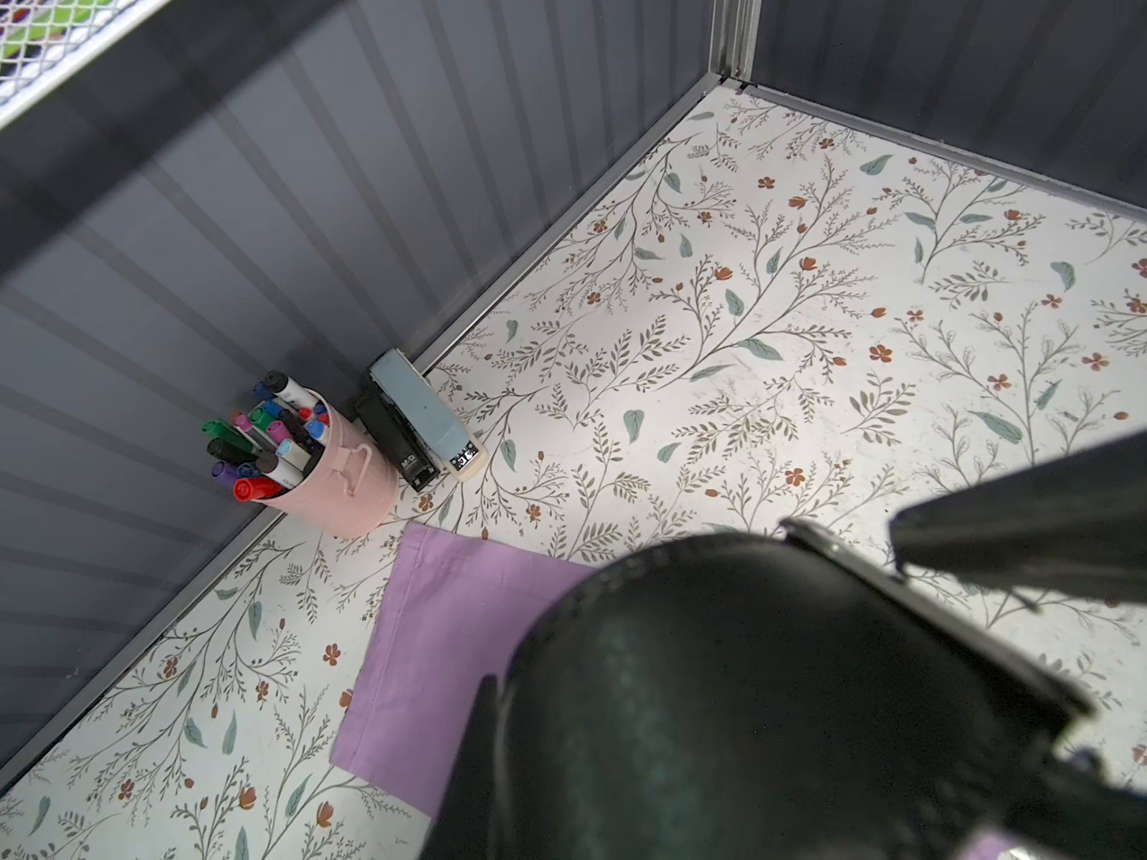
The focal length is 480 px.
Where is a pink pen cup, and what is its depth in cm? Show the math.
Position in the image: (343, 497)
Opposite edges: (312, 524), (370, 441)
Size in the image = sqrt((370 - 312)^2 + (524 - 441)^2) = 101 px
Real size: about 8.3 cm
Depth = focal length * real size / size in the image = 480 * 8.3 / 101 = 39.4 cm
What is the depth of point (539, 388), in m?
0.478
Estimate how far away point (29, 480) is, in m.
0.362
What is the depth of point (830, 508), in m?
0.370
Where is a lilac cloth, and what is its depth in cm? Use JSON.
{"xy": [467, 593], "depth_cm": 41.0}
